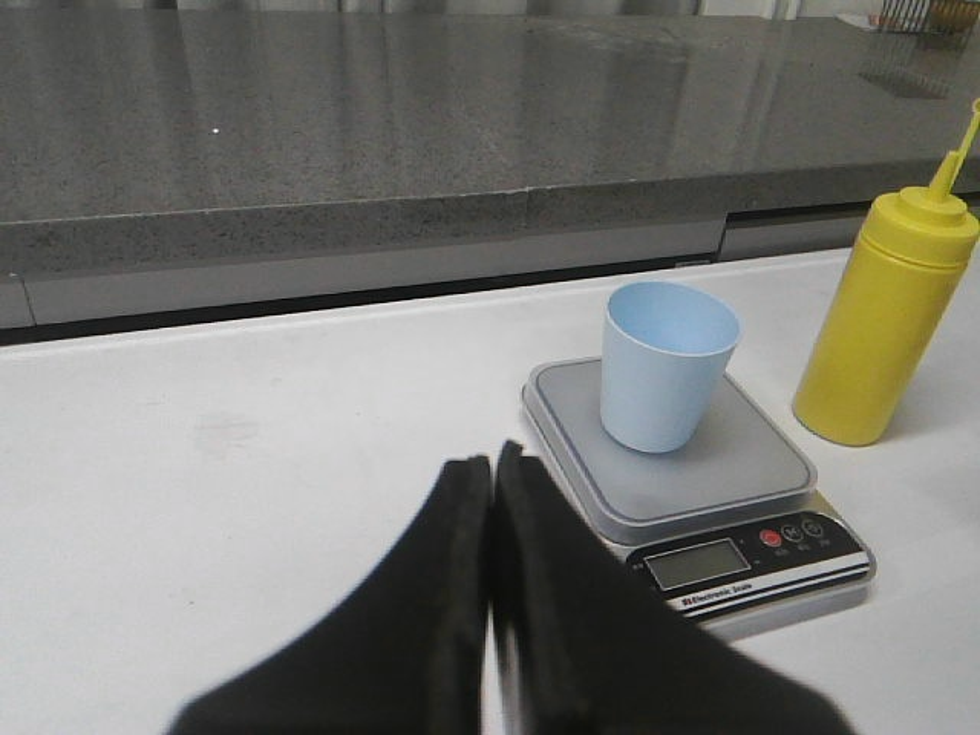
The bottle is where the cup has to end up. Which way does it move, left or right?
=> Right
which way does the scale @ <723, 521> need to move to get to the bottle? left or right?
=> Right
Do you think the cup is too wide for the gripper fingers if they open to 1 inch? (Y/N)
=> Y
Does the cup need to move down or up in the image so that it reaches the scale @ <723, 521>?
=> Down
